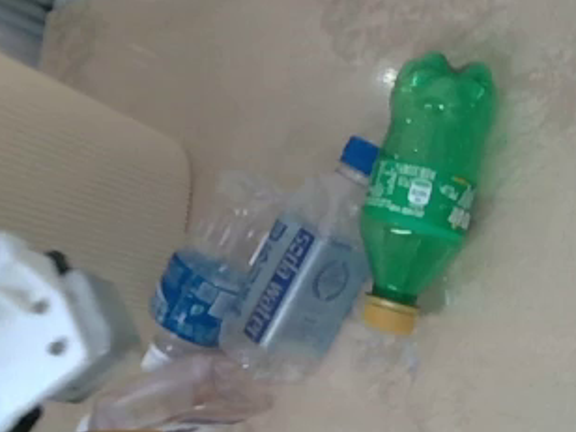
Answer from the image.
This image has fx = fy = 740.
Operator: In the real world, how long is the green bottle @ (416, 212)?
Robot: 152 millimetres
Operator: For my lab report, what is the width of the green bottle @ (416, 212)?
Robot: 55 millimetres
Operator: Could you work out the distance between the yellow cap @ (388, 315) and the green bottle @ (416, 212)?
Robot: 60 millimetres
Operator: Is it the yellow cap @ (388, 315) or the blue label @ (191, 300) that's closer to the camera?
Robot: The yellow cap
